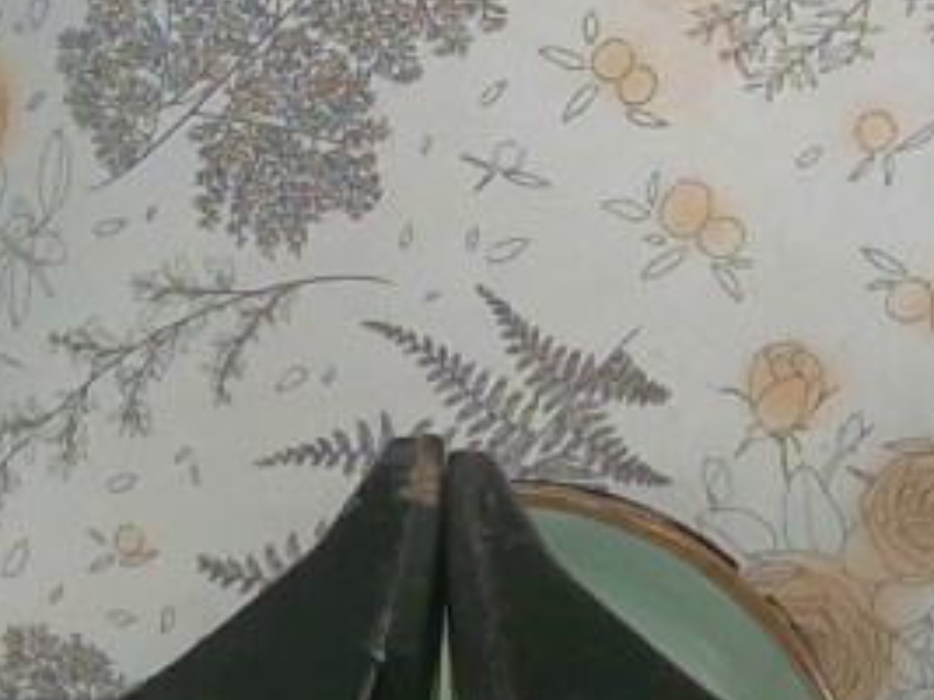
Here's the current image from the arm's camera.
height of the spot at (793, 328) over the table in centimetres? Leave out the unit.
0

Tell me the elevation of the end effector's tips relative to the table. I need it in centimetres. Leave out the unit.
16

